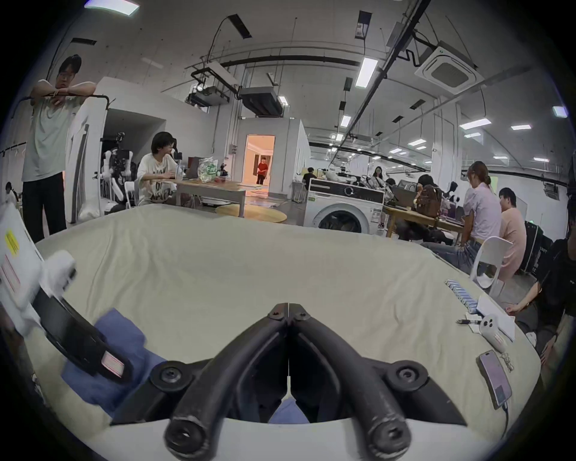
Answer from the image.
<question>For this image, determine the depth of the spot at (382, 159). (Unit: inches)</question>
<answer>254.6 inches from the camera.</answer>
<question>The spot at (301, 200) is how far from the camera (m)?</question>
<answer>It's about 6.112 meters away.</answer>
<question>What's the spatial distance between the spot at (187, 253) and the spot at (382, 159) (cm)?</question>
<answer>~819.8 centimeters</answer>
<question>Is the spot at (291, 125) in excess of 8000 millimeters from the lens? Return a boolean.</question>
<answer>false</answer>
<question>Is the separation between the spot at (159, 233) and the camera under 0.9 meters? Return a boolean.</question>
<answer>true</answer>
